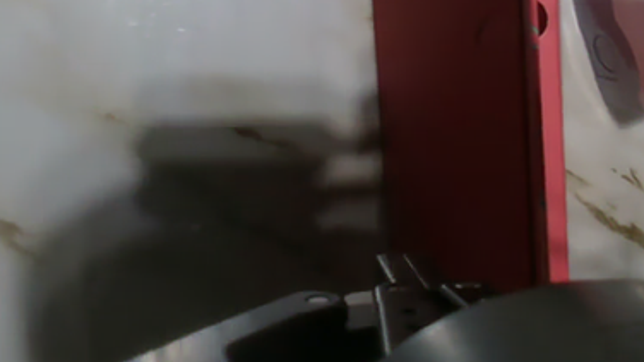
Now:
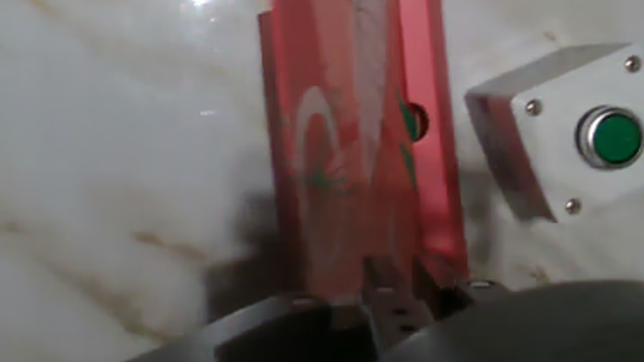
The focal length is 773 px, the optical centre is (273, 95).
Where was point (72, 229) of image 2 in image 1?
[168, 122]
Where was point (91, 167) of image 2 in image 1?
[189, 58]
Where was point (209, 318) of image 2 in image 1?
[304, 216]
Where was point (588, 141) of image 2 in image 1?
out of view
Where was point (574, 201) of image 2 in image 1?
out of view
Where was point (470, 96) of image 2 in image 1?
out of view
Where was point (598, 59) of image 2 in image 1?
out of view
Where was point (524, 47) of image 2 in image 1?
out of view
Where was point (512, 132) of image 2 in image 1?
out of view
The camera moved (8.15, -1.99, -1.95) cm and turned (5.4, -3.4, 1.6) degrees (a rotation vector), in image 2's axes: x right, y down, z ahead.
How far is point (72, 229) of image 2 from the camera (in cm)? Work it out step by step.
Same point in image 1: (168, 122)
Lens distortion: small
Corrected for the turn = (168, 122) rotated by (-5.4, 3.4, -1.6) degrees = (216, 197)
Disparity in x = 216 - 72 = 144 px
Pixels from centre = 216 - 273 = -57 px
Depth = (focal length · move right - pixels from centre · move ahead) / disparity = (773 · 8.15 - (-57) · (-1.95)) / 144 = (6299.95 - 111.15) / 144 = 6188.8 / 144 = 43.0 cm
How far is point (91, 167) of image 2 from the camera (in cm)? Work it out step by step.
Same point in image 1: (189, 58)
Lens distortion: small
Corrected for the turn = (189, 58) rotated by (-5.4, 3.4, -1.6) degrees = (235, 133)
Disparity in x = 235 - 91 = 144 px
Pixels from centre = 235 - 273 = -38 px
Depth = (focal length · move right - pixels from centre · move ahead) / disparity = (773 · 8.15 - (-38) · (-1.95)) / 144 = (6299.95 - 74.1) / 144 = 6225.85 / 144 = 43.2 cm
